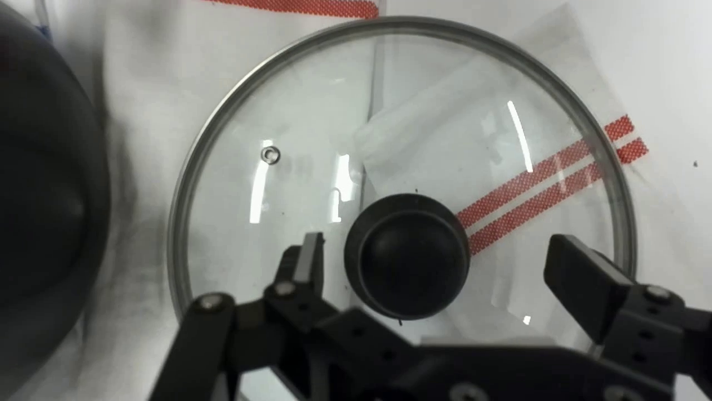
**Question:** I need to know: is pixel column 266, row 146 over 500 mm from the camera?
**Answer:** no

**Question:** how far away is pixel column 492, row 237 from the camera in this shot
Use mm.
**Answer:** around 234 mm

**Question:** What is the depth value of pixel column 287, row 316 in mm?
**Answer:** around 106 mm

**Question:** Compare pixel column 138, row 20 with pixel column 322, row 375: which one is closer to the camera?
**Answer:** pixel column 322, row 375

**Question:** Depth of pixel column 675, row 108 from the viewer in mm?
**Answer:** around 233 mm

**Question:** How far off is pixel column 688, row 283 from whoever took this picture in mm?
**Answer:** around 233 mm

